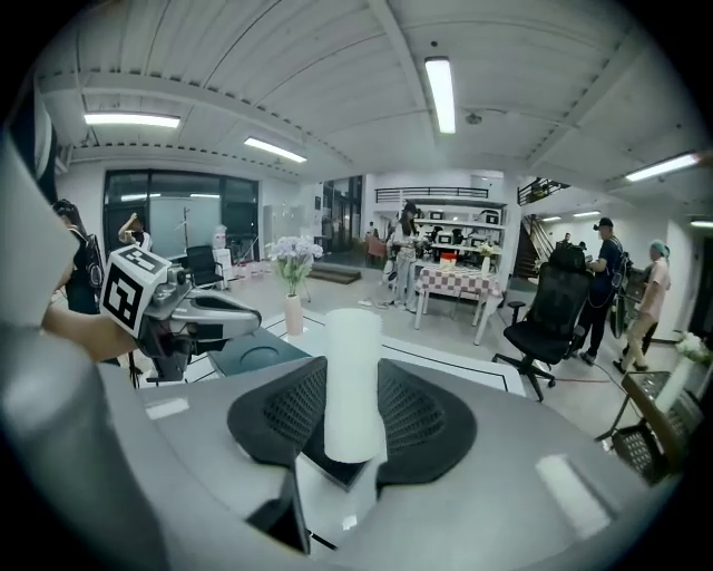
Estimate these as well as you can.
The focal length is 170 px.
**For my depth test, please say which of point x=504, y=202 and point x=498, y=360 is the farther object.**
Point x=504, y=202, I'd say.

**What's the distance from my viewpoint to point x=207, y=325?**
Somewhere near 0.15 m.

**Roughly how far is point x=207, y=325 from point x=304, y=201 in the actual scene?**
Looks like 5.81 m.

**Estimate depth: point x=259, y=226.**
That's 4.05 m.

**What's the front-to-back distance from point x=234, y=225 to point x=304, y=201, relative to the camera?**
It's 1.40 m deeper.

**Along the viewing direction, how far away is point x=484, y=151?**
I'd say 2.27 m.

